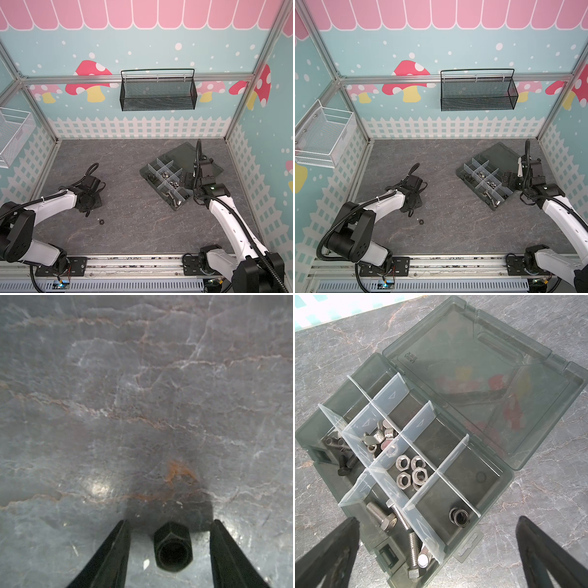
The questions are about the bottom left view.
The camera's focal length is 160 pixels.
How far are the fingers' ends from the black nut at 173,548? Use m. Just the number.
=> 0.009
